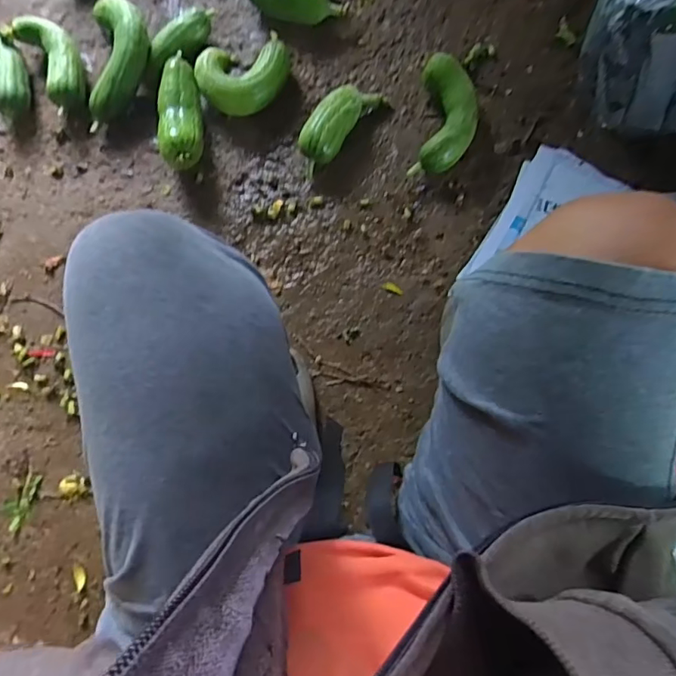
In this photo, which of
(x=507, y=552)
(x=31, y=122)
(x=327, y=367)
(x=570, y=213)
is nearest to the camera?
(x=507, y=552)

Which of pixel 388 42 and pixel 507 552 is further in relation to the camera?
pixel 388 42

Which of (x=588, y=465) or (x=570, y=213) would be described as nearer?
(x=588, y=465)

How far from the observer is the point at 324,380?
0.738 m

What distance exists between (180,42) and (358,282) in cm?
47.3

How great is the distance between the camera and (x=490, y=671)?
0.590 ft

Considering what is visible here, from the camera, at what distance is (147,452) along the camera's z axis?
33.4 centimetres

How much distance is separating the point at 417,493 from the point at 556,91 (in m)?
0.756

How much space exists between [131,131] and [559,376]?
2.577 feet

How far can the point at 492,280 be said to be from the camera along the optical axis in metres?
0.324

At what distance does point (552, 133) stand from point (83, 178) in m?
0.754

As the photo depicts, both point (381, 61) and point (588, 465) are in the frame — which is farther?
point (381, 61)

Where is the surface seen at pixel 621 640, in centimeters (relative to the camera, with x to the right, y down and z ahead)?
(10.4, 11.1, 18.7)

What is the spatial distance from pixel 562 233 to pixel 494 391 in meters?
0.105

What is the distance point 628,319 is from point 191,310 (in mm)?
257

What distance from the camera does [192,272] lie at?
0.340 meters

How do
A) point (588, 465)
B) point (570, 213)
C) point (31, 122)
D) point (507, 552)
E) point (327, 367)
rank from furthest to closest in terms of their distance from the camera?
point (31, 122), point (327, 367), point (570, 213), point (588, 465), point (507, 552)

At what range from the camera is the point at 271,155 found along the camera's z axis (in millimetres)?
817

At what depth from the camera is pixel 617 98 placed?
0.775 m

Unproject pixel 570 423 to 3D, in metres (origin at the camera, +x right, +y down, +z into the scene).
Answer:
(0.127, 0.047, 0.279)

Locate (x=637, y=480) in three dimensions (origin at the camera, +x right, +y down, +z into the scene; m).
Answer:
(0.165, 0.079, 0.281)

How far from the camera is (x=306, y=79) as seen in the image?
845mm

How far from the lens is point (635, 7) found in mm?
657
